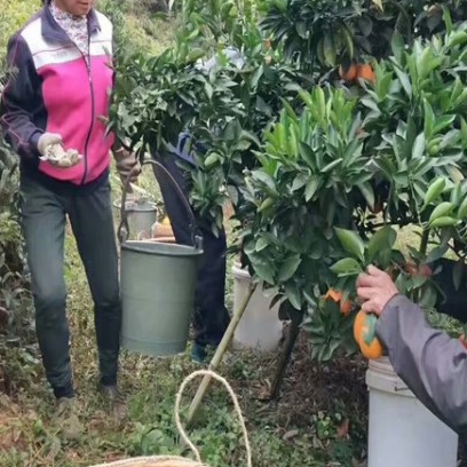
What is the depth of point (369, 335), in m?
2.213
